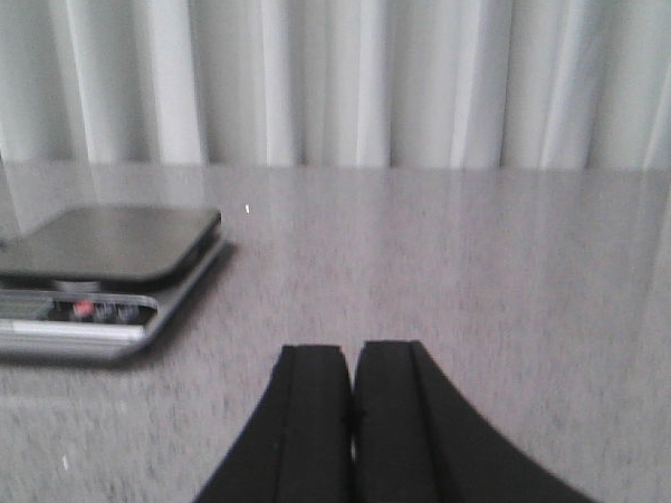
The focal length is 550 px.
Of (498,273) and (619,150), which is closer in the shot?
(498,273)

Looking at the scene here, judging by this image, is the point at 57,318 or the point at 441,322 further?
the point at 441,322

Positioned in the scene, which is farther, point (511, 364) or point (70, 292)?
point (70, 292)

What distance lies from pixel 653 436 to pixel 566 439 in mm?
44

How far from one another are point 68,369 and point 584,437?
285 mm

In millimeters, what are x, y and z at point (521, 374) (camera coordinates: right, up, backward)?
(109, -72, -324)

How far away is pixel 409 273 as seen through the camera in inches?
17.81

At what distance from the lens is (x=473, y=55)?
0.716m

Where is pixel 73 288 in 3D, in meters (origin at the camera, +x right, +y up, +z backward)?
(-0.173, -0.024, -0.367)

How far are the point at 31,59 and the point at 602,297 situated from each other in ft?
2.583

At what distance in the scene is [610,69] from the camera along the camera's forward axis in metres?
0.738

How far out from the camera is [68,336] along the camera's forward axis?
32.4 cm

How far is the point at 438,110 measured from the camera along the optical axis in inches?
30.28

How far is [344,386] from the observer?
0.313 ft

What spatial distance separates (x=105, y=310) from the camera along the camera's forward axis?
1.137ft

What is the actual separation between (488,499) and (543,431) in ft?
0.790

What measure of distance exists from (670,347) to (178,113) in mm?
662

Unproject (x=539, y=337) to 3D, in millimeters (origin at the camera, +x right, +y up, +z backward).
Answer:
(133, -56, -361)

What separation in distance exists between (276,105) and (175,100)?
142mm

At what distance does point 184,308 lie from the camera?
396mm

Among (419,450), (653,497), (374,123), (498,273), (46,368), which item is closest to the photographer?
(419,450)

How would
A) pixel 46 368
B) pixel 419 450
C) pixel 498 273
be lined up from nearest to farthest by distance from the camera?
pixel 419 450, pixel 46 368, pixel 498 273

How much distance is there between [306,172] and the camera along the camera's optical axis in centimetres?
76.9
